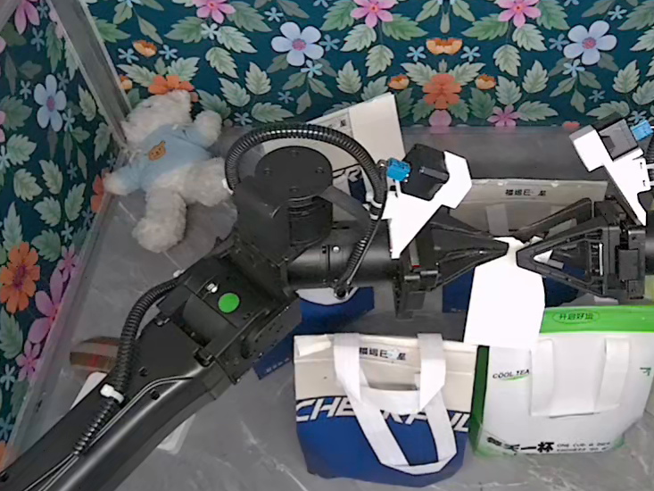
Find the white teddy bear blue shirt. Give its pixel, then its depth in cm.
(167, 158), 107.1 cm
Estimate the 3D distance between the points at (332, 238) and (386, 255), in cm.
4.6
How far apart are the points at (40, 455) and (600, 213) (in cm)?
45.1
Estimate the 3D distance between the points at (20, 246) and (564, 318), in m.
0.782
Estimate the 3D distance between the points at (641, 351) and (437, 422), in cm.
23.9
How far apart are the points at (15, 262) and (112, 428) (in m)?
0.639
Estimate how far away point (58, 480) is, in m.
0.411
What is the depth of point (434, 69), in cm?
116.4
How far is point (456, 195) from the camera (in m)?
0.492
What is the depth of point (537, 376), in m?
0.732
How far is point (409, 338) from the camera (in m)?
0.693
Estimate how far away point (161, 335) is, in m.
0.468
